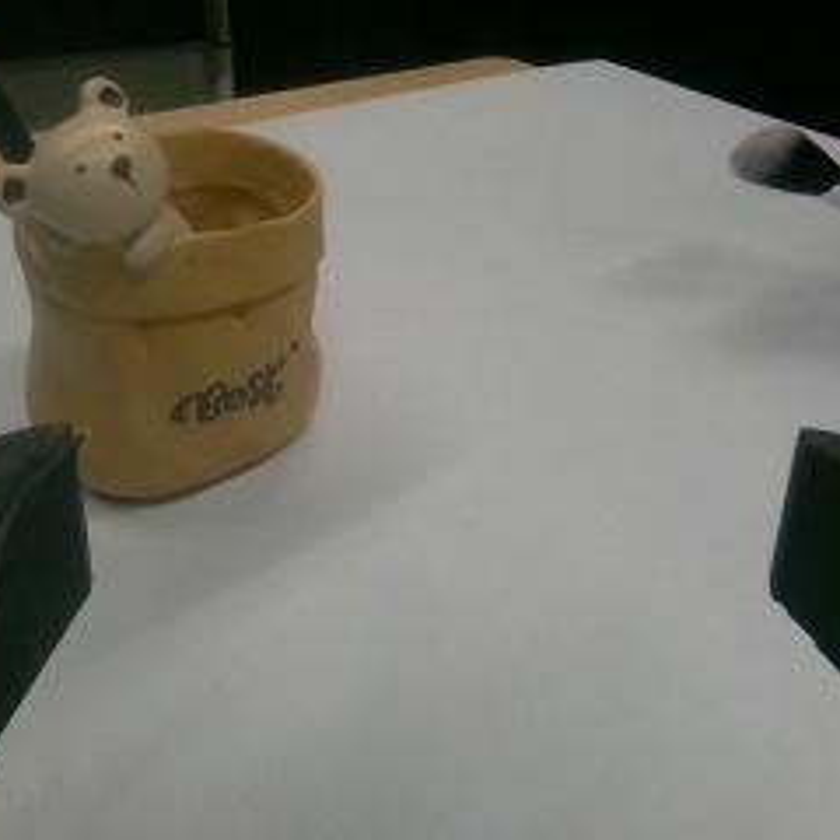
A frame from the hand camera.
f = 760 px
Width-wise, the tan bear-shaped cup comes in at 0.072 m.
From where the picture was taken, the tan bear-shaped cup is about 0.166 m away.
